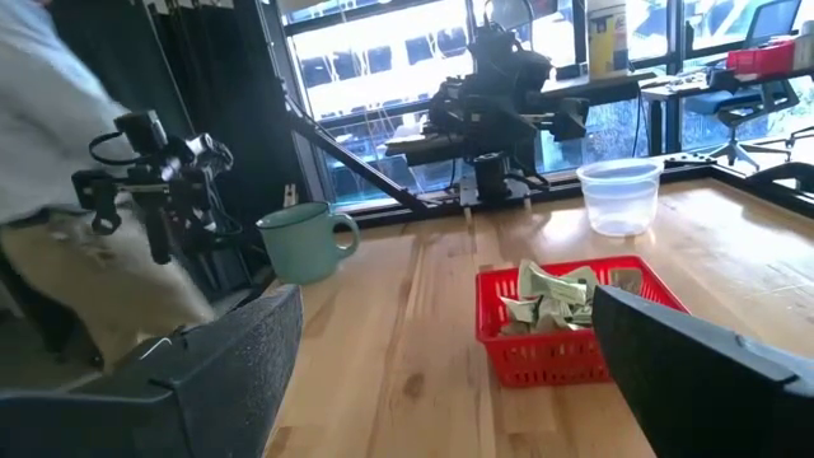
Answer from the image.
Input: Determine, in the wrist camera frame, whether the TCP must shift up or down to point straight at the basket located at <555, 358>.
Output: down
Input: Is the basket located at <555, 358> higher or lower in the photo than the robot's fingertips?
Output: lower
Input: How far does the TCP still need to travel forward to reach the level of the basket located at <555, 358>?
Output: ~166 mm
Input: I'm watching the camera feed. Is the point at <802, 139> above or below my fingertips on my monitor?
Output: above
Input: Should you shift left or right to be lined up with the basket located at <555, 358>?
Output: right
